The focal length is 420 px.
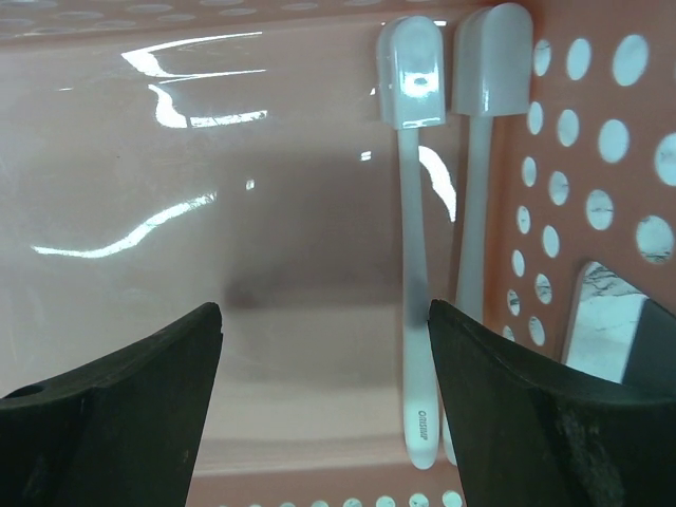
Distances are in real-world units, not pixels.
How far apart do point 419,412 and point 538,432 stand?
120 mm

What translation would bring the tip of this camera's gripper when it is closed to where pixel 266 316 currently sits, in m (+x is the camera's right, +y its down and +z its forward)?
(-0.023, 0.004, 0.011)

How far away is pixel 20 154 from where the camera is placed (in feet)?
0.426

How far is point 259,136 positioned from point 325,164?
0.022m

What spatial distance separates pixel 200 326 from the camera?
0.408 ft

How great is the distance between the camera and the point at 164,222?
0.464ft

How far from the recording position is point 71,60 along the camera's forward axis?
0.117m

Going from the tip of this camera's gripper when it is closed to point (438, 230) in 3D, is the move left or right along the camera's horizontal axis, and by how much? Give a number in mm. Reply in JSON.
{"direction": "right", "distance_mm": 40}

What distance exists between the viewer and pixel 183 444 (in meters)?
0.110

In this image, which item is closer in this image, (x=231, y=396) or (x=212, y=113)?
(x=212, y=113)

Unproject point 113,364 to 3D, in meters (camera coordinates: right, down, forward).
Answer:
(-0.050, 0.024, 0.090)

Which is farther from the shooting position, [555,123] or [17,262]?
[17,262]

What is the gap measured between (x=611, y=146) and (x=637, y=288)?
2.9cm

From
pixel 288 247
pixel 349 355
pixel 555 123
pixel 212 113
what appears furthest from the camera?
pixel 349 355

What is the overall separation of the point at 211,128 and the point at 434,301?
0.092 meters

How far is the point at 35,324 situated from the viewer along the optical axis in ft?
0.524

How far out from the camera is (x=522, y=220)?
0.123 m

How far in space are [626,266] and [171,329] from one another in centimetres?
11.2

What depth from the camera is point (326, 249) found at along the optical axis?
0.484 ft

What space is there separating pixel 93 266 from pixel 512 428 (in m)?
0.144

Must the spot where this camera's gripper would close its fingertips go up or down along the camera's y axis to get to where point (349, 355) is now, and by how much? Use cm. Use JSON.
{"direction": "down", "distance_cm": 2.1}

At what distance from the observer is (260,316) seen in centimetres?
16.0

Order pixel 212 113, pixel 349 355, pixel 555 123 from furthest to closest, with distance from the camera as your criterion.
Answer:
1. pixel 349 355
2. pixel 212 113
3. pixel 555 123

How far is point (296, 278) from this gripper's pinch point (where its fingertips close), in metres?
0.016

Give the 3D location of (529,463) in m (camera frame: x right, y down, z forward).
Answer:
(0.032, 0.035, 0.069)

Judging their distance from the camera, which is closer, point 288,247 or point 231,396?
point 288,247

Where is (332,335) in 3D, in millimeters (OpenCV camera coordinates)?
(-4, 31, 165)
